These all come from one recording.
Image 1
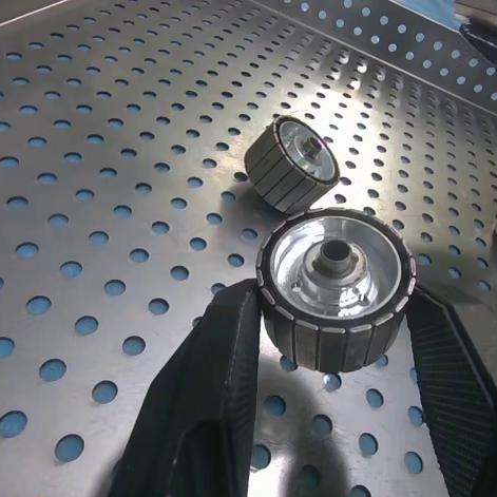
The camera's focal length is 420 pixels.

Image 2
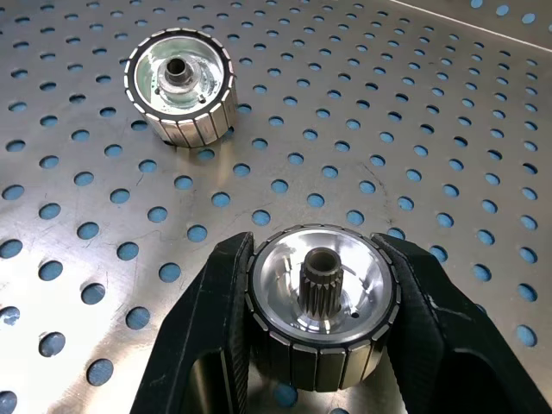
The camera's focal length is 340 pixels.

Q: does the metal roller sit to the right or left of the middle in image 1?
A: right
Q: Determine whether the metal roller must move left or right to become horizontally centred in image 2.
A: right
